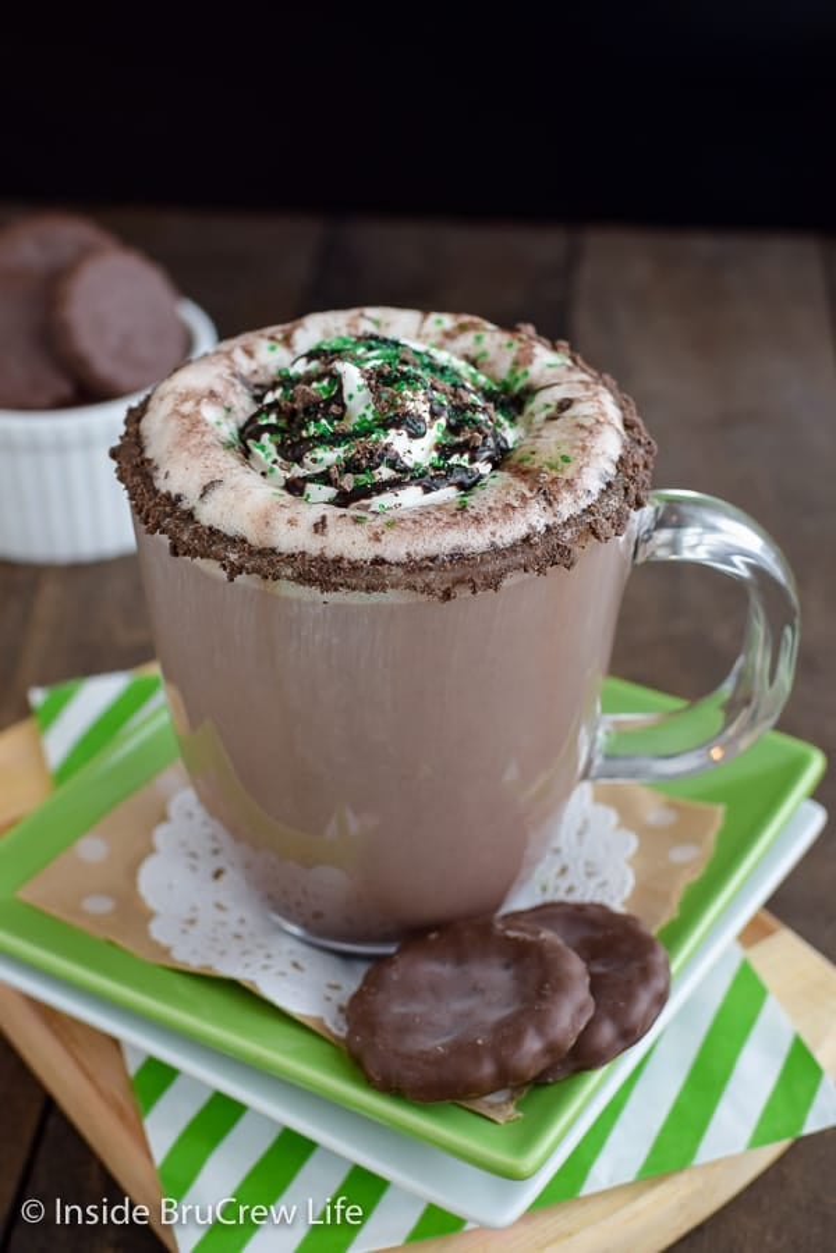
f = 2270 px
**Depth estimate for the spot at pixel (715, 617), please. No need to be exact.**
23 in

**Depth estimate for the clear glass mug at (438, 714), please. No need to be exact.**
16 in

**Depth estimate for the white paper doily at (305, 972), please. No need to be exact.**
17 in

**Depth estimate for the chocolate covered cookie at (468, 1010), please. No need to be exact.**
16 in

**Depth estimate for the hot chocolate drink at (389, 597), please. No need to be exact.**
15 in

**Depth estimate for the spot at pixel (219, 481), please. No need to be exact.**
15 in

